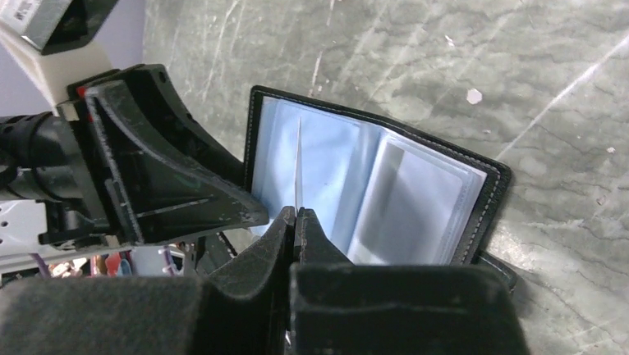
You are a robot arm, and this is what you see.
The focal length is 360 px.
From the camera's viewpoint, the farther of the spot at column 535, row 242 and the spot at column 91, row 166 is the spot at column 91, row 166.
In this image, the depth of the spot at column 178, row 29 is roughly 468 mm.
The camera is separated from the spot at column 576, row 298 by 135 mm.
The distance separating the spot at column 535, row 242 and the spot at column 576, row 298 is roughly 24 mm.
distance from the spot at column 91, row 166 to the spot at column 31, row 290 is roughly 196 mm
